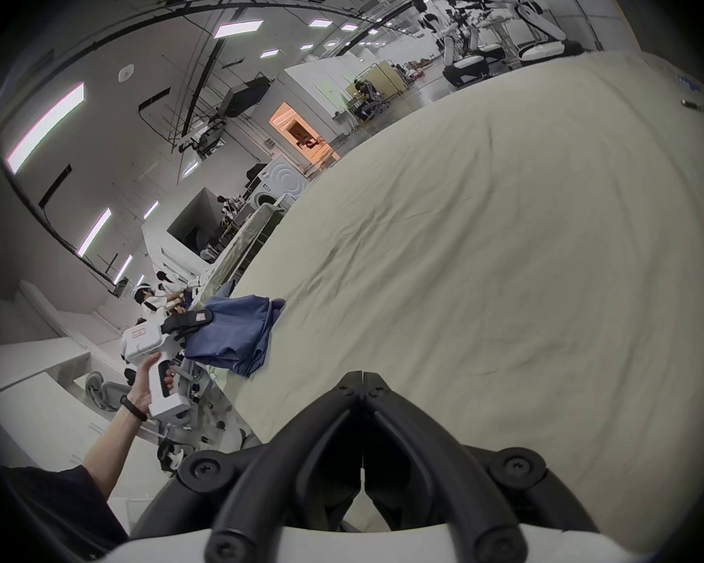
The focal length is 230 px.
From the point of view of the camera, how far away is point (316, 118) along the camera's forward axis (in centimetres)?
592.0

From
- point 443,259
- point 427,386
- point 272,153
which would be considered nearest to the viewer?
point 427,386

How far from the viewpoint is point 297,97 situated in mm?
5379

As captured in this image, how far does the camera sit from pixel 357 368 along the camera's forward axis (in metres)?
0.219

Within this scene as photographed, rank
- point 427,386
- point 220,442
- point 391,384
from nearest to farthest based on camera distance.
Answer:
point 427,386 → point 391,384 → point 220,442

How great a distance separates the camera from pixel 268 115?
19.847 feet

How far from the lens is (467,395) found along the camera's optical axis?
0.435 feet

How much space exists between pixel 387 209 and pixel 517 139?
0.836ft

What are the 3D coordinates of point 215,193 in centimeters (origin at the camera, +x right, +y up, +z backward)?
(-427.5, 272.1, -591.9)

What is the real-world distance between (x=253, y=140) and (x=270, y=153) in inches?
30.99

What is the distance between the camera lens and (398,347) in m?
0.201

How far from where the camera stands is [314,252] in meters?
0.494

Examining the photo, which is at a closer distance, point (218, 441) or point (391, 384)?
point (391, 384)

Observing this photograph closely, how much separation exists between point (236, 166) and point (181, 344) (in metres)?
8.013

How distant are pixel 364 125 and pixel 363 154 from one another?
20.320 ft

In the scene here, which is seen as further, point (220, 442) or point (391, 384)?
point (220, 442)

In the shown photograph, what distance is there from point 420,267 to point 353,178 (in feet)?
1.759

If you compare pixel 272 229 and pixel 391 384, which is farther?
pixel 272 229

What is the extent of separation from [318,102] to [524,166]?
7547 mm

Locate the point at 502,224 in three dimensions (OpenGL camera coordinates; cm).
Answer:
(15.3, 5.9, -19.4)

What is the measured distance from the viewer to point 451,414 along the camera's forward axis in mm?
132

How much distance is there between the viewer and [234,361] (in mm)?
377

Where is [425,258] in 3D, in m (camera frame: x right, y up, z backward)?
(0.083, 0.026, -0.245)
